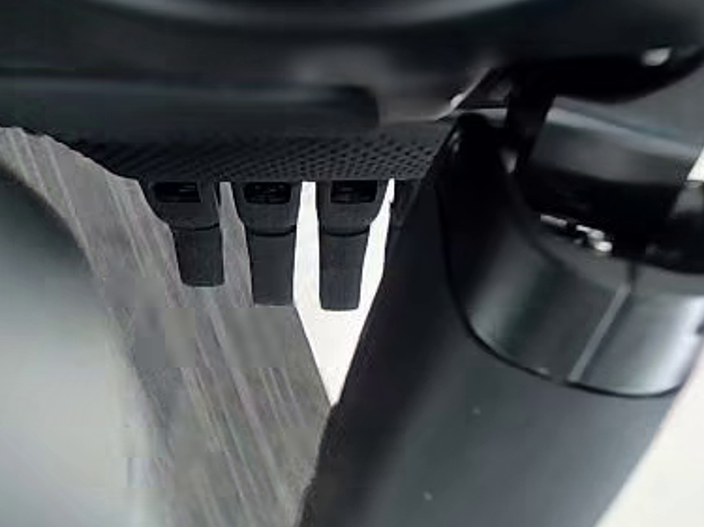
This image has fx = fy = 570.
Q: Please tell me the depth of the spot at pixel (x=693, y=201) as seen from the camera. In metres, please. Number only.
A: 0.062
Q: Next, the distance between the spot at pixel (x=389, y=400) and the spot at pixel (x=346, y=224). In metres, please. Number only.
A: 0.069
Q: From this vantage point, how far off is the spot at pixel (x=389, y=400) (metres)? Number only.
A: 0.069
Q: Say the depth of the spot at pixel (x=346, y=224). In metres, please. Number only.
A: 0.133
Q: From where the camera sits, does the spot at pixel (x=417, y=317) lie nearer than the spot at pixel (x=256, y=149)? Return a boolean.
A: True
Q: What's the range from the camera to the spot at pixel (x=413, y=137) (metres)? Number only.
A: 0.086
